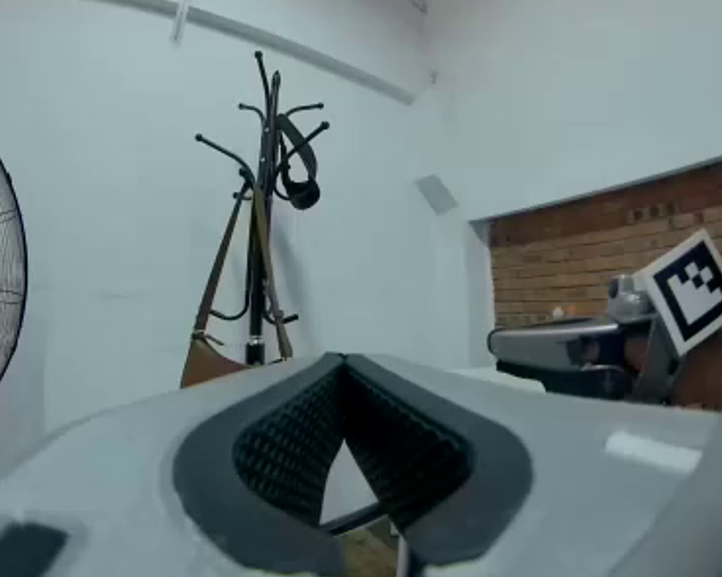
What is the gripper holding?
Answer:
Nothing that can be seen
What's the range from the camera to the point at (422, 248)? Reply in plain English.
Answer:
150 cm or so.
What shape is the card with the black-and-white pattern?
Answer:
Square, tilted on a corner
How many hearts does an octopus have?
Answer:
Three
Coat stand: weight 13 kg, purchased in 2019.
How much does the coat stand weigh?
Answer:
The coat stand weighs 13 kg.
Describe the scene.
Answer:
A gripper with dark, textured fingers points into a room with pale walls. A black coat stand with a brown strapped item hanging from it is near the middle, and part of a fan shows at the left edge. On the right, a patterned marker and some equipment sit in front of a brick section of wall.
